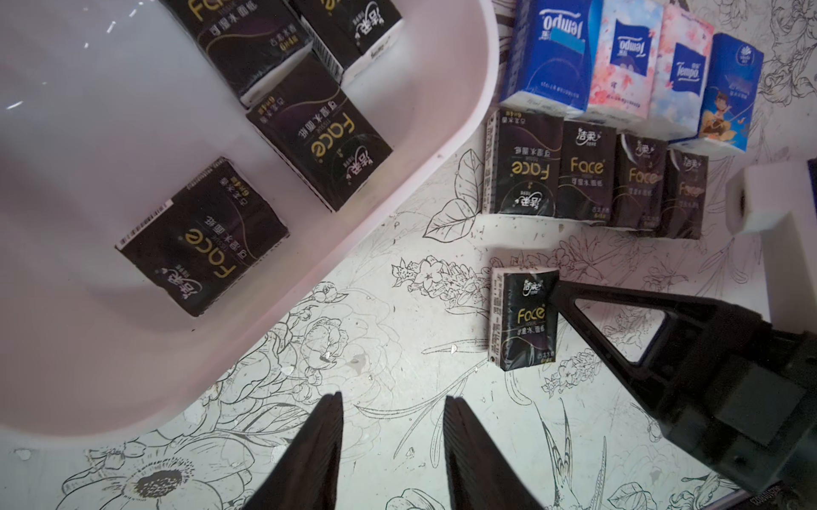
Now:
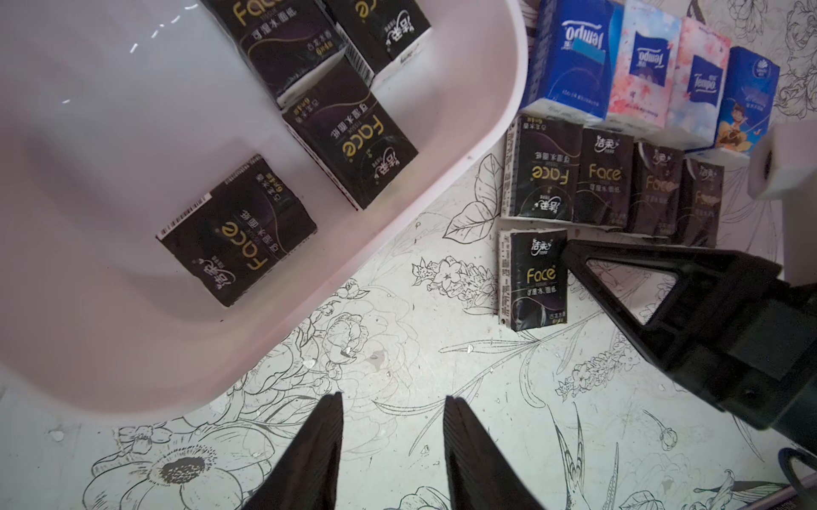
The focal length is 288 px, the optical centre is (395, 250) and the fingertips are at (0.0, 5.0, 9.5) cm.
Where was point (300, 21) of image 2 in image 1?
[262, 14]
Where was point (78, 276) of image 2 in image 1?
[34, 289]
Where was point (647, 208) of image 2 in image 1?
[631, 201]
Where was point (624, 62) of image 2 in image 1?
[604, 51]
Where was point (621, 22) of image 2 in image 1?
[601, 10]
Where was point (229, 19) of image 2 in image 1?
[184, 15]
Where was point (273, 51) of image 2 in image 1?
[234, 47]
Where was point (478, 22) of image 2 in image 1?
[449, 12]
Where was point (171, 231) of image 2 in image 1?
[131, 241]
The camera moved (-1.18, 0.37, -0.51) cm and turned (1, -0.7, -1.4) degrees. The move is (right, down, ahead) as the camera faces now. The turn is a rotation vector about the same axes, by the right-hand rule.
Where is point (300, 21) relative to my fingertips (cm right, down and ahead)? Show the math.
In image 1: (262, 14)
Lens distortion: small
With the camera's turn undone = (262, 14) rotated by (-1, 0.7, 1.4) degrees = (274, 20)
Shift in x = 274 − 300 = -26 px
Pixels from centre = 274 − 395 = -121 px
Depth = (focal length × move right − pixels from centre × move ahead) / shift = (288 × (-1.18) − (-121) × (-0.51)) / (-26) = (-339.84 − 61.71) / (-26) = -401.55 / (-26) = 15.4 cm
Right of the camera ≈ -5.1 cm
Down from the camera ≈ -11.5 cm
Offset = (right, down, depth) − fingertips = (-5.1, -11.5, 15.4) − (0.0, 5.0, 9.5) = (-5.1, -16.5, 5.9) cm
Between the fingers? no
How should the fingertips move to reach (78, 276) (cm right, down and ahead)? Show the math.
In image 1: (34, 289)
Lens distortion: small
With the camera's turn undone = (34, 289) rotated by (-1, 0.7, 1.4) degrees = (41, 285)
Shift in x = 41 − 78 = -37 px
Pixels from centre = 41 − 395 = -354 px
Depth = (focal length × move right − pixels from centre × move ahead) / shift = (288 × (-1.18) − (-354) × (-0.51)) / (-37) = (-339.84 − 180.54) / (-37) = -520.38 / (-37) = 14.1 cm
Right of the camera = (x − centre x) × depth / focal length = (78 − 395) × 14.1 / 288 = -15.5 cm
Down from the camera = (y − centre y) × depth / focal length = (276 − 250) × 14.1 / 288 = 1.3 cm
Offset = (right, down, depth) − fingertips = (-15.5, 1.3, 14.1) − (0.0, 5.0, 9.5) = (-15.5, -3.7, 4.6) cm
Between the fingers? no
